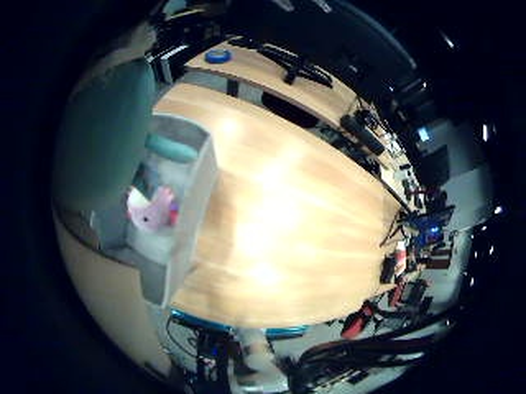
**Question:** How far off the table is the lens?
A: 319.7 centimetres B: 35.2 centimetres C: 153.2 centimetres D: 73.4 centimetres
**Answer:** B

